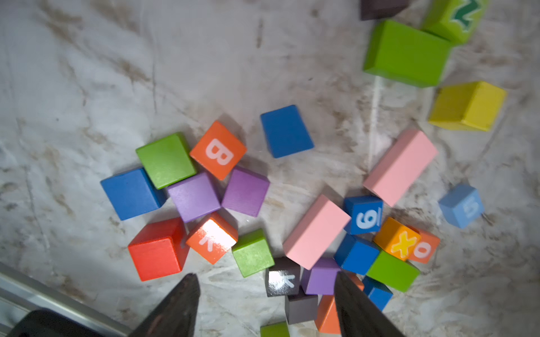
1. To drop the plain yellow block at column 467, row 106 out of the shot soonest, which way should the camera pan, right or left?
left
2. Camera's-eye view: which sideways move, right or left, would risk hitting the pink block at column 400, row 167?
right
3. Measuring in pixels up from the bottom edge of the photo, is the pink block at column 400, row 167 at a greater height than the plain yellow block at column 467, row 106?
no
4. Is there more horizontal room between the pink block at column 400, row 167 and the left edge of the photo than between it and the right edge?
yes
5. If the camera pans steadily, which direction, right or left, keeps the light-blue block at column 462, row 207 in view the longest?
right
